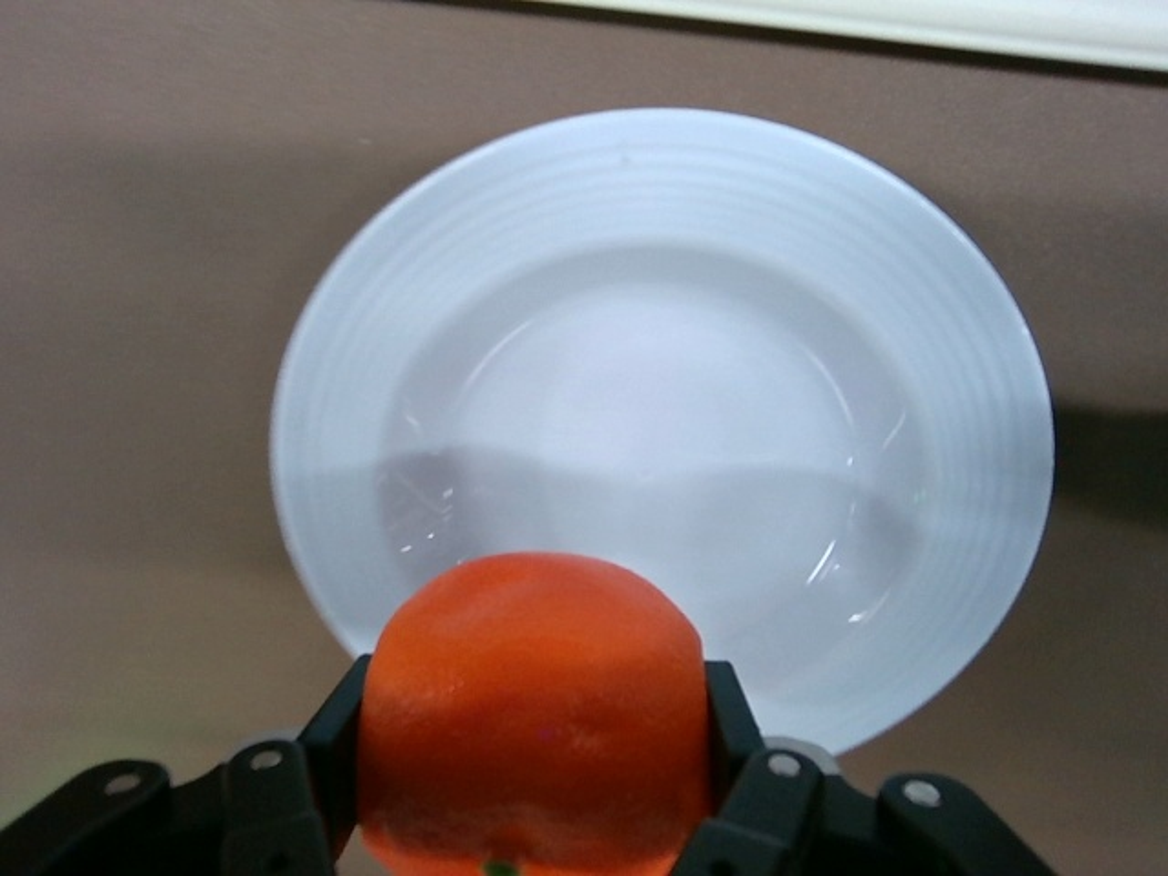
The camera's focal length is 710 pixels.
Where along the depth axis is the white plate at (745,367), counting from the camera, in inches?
7.9 inches.
